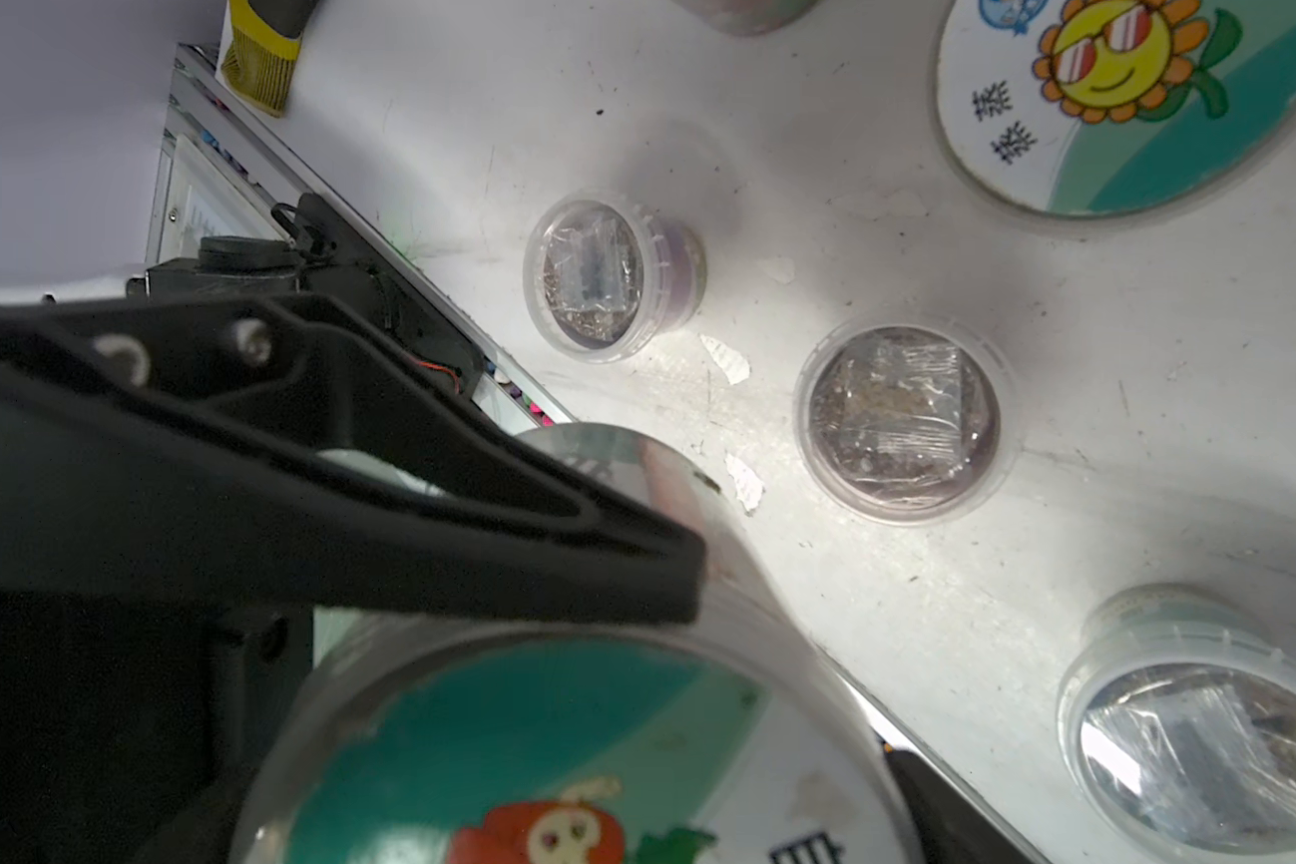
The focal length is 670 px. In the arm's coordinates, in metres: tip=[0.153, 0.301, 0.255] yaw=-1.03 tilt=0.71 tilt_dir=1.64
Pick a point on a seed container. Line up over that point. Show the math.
Seed container: pixel (582, 821)
Spot straight below the gripper: (879, 497)
Offset right in the picture: about 0.012 m (as if seen from straight overhead; perspective puts the point's pixel left of the landing spot)
Offset up in the picture: about 0.010 m (as if seen from straight overhead; perspective puts the point's pixel below the landing spot)
Picture right, in the arm's axes = (cos(yaw), sin(yaw)) = (cos(-1.03), sin(-1.03)) = (0.515, -0.857)
Picture up, in the arm's axes = (-sin(yaw), cos(yaw)) = (0.857, 0.515)
Move = offset right * picture right + offset up * picture up = 0.012 * (0.515, -0.857) + 0.010 * (0.857, 0.515) = (0.015, -0.005) m
Target = tip + move = (0.153, 0.301) + (0.015, -0.005) = (0.168, 0.296) m
Distance to move = sqrt(0.015^2 + (-0.005)^2) = 0.016 m
Lined up to begin with (within 0.02 m)? 0.016 < 0.02, so yes
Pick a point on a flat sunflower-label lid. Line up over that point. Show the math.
Flat sunflower-label lid: pixel (1134, 33)
Spot straight below the gripper: (879, 497)
Offset right in the picture: about 0.055 m
Offset up in the picture: about 0.123 m
Picture right, in the arm's axes = (cos(yaw), sin(yaw)) = (cos(-1.03), sin(-1.03)) = (0.515, -0.857)
Picture up, in the arm's axes = (-sin(yaw), cos(yaw)) = (0.857, 0.515)
Move = offset right * picture right + offset up * picture up = 0.055 * (0.515, -0.857) + 0.123 * (0.857, 0.515) = (0.134, 0.016) m
Target = tip + move = (0.153, 0.301) + (0.134, 0.016) = (0.287, 0.317) m
Distance to move = sqrt(0.134^2 + 0.016^2) = 0.135 m
Lined up to begin with (within 0.02 m)? 0.135 >= 0.02, so no
